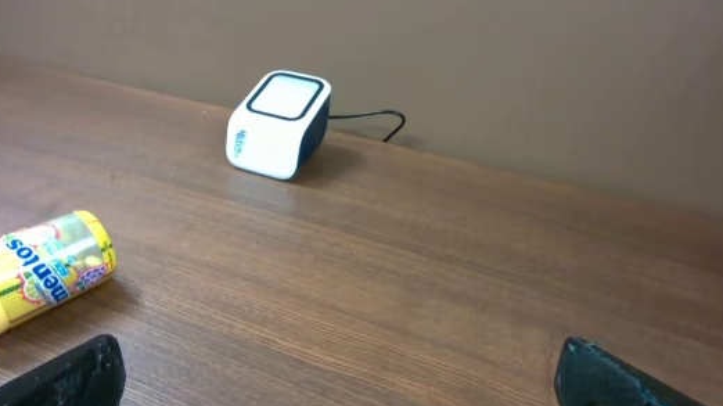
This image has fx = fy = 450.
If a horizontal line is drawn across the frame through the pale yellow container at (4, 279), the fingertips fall below it.
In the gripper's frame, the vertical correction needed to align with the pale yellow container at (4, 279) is 9.1 centimeters down.
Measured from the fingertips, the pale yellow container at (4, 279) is 27.3 centimeters away.
